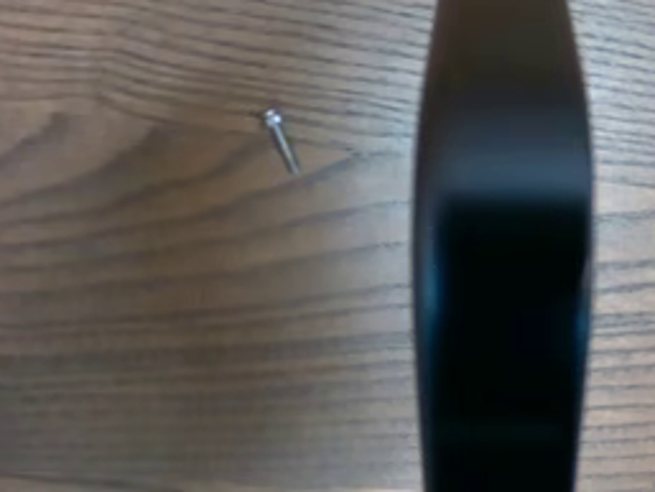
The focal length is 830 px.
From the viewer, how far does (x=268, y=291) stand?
29.5cm

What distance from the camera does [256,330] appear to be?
29.6 cm

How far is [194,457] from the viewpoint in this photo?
0.983 feet

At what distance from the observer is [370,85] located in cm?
28.9

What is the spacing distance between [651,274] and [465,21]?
0.256m

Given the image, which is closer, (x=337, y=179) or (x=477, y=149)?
(x=477, y=149)

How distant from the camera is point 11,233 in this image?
0.295 metres

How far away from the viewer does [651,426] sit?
0.972 feet

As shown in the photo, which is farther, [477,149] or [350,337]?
[350,337]

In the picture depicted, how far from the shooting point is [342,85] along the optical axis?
289 millimetres

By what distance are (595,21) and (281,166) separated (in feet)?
0.398

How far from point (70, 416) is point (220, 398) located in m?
0.048

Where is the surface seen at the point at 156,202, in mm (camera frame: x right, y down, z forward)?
(-54, -14, 293)

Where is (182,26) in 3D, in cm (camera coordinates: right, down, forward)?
(-4.5, -7.1, 28.9)

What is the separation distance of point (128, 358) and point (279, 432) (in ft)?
0.183

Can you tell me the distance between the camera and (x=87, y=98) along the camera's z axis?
0.955 ft

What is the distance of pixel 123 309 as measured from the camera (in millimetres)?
296

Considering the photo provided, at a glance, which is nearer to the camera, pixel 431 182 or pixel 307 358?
pixel 431 182

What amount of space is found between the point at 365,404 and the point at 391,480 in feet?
0.099

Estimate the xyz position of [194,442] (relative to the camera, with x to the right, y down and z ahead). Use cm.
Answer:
(-4.4, 6.8, 29.9)

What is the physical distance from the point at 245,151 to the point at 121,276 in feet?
0.191
